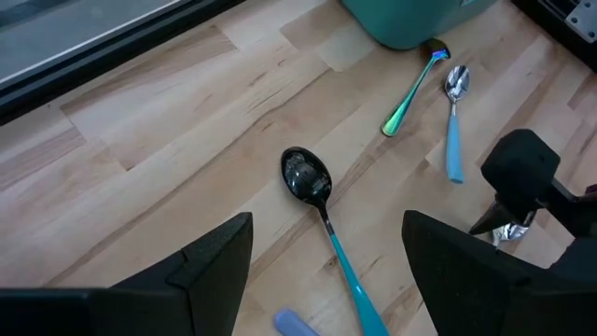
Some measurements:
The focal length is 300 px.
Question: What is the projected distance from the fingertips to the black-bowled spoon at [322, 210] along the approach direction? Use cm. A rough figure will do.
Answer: 14

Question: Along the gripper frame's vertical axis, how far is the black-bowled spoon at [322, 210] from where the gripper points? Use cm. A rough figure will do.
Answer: 7 down

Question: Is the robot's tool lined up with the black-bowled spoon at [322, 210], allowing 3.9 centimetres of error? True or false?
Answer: false

